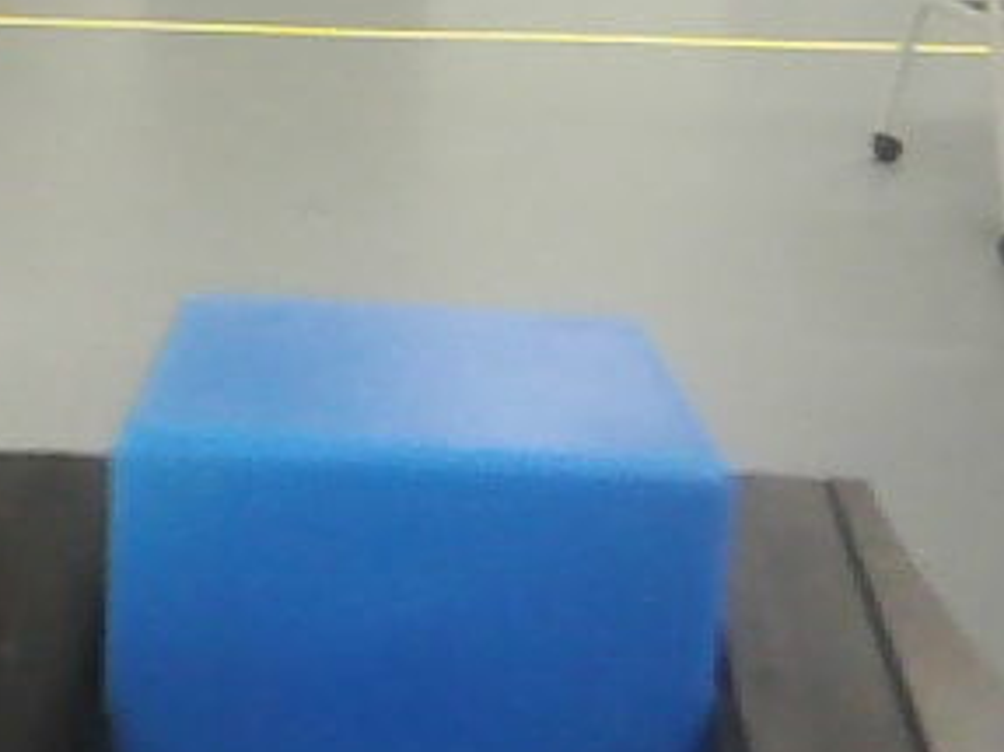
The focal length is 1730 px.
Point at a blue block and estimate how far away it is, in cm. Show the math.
Pixel: (418, 540)
Opposite edges: (110, 646), (711, 679)
Size in the image = sqrt((711 - 110)**2 + (679 - 646)**2) = 602 px
Real size ~ 3.2 cm
Depth = focal length * real size / size in the image = 1730 * 3.2 / 602 = 9.2 cm
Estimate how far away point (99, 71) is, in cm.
331.5
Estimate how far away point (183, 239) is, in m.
2.598
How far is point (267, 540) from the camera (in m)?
0.090
